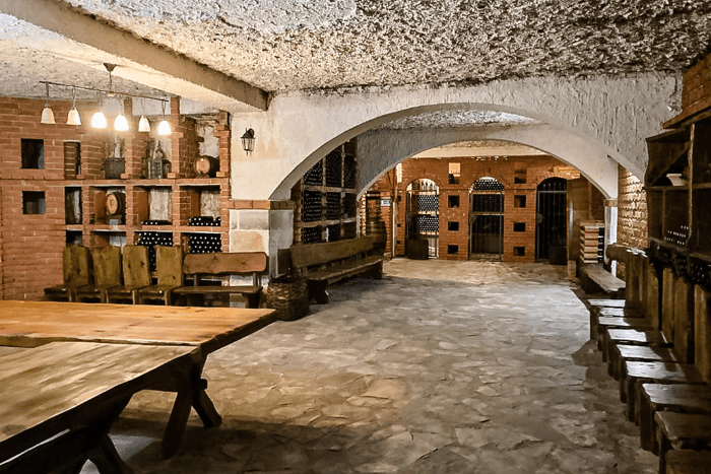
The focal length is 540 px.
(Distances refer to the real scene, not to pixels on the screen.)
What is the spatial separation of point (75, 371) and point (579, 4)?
3.63 metres

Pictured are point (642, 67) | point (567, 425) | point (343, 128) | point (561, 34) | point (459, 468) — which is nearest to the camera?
point (459, 468)

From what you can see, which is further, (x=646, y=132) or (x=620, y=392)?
(x=646, y=132)

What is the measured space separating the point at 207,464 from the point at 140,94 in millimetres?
5285

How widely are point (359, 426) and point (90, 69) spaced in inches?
175

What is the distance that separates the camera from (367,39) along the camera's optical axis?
171 inches

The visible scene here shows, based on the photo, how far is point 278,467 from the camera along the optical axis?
2.82 metres

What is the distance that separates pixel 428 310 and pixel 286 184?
245 centimetres

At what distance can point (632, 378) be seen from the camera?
2.94 m

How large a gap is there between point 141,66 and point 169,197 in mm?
3259

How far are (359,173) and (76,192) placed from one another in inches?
184

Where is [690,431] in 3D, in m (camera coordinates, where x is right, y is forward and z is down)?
(1.34, 2.16, 0.78)

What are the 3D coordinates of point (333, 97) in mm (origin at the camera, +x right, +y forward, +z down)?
(-254, 6266, -1618)

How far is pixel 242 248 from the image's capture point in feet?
22.3

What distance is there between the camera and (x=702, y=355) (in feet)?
9.01

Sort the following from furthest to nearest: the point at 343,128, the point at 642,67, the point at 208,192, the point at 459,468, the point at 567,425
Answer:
the point at 208,192
the point at 343,128
the point at 642,67
the point at 567,425
the point at 459,468

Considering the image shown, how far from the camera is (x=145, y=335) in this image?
281cm

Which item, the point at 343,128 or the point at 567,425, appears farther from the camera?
the point at 343,128

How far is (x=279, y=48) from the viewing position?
182 inches

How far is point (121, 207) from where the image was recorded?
7.43 meters

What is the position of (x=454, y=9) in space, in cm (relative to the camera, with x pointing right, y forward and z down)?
(68, 368, -155)

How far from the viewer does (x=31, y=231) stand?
23.9 ft

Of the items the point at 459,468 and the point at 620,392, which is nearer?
the point at 459,468
